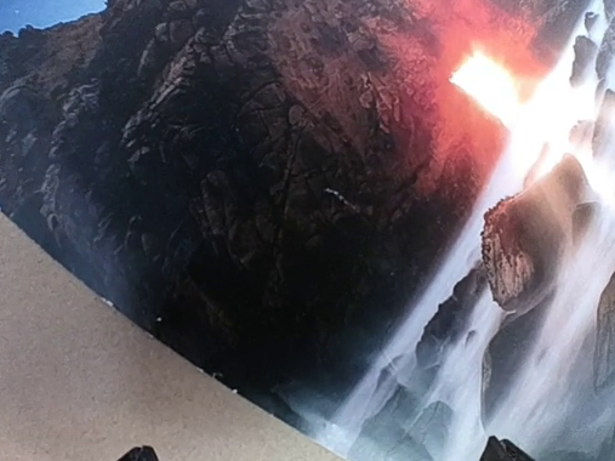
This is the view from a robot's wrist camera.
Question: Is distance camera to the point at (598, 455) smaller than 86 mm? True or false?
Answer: False

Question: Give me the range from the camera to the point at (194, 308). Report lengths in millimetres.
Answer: 127 mm

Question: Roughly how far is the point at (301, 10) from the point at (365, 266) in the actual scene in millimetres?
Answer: 94 mm

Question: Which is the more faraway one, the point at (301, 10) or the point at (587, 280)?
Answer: The point at (587, 280)

